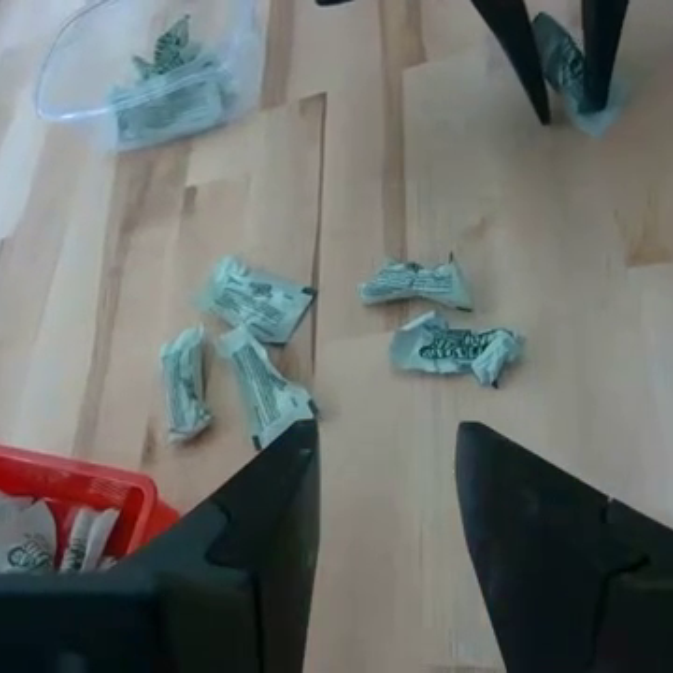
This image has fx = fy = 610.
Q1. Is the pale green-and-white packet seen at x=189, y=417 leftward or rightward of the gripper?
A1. Left.

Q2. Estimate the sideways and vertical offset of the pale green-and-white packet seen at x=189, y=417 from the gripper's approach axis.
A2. 76 millimetres left and 69 millimetres down.

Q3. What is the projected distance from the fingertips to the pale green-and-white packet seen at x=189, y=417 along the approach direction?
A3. 147 millimetres.

